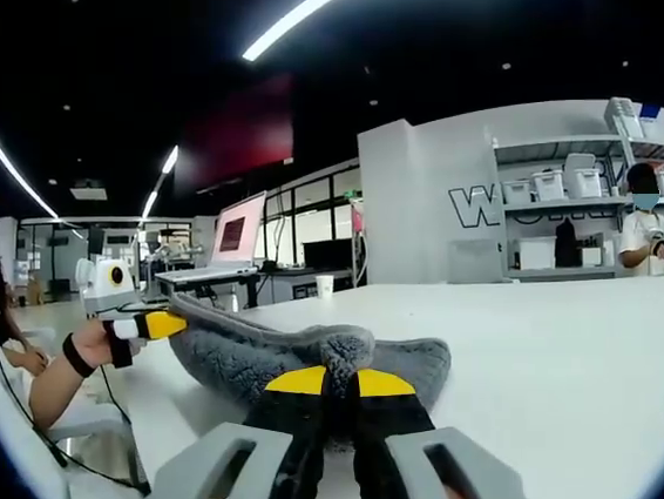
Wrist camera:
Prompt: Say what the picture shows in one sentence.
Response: Two yellow-tipped grippers are handling a grey cloth on a white table in a workshop-like room.

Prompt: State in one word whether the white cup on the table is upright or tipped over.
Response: Upright

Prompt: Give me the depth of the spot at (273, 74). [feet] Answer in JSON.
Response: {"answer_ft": 2.3}

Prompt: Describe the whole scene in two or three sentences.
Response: A gripper with yellow-tipped jaws holds a fuzzy grey cloth over a white table, while a second yellow-tipped gripper, strapped to a person's hand, is at the cloth's left end. Behind the table are a laptop, a white cup and shelves of white bins against a pale wall with large lettering. The room has a dark ceiling with strip lights, and another person stands at the right edge.

